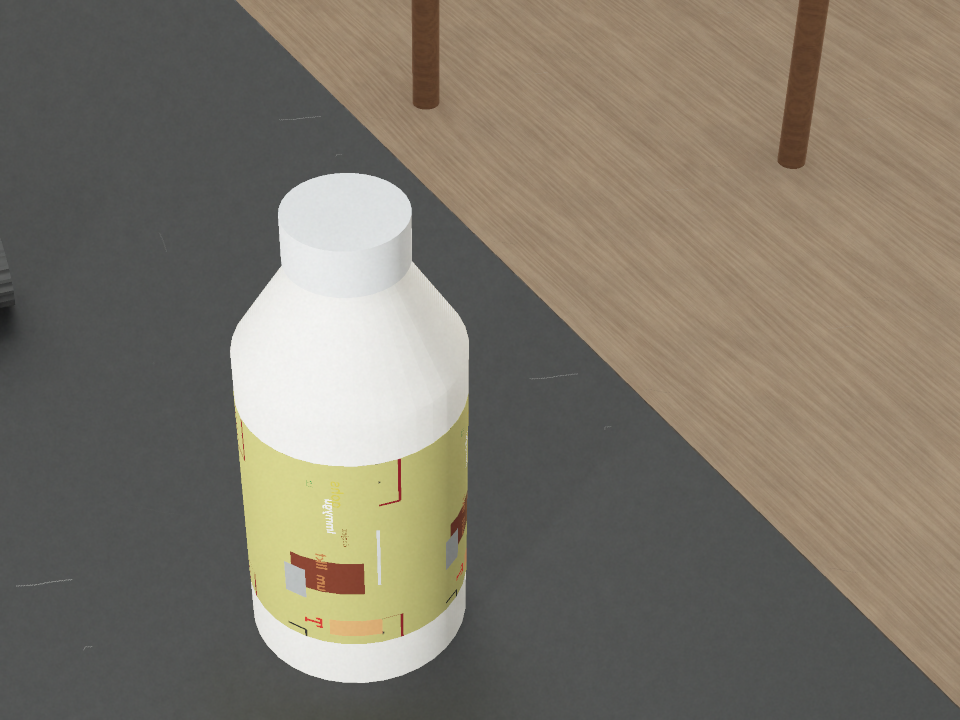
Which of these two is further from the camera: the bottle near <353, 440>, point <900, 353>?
point <900, 353>
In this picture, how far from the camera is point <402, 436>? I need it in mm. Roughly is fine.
approximately 447 mm
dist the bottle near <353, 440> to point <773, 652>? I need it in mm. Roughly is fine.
approximately 137 mm
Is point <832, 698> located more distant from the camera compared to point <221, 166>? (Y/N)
N
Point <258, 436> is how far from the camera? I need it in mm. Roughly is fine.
approximately 455 mm
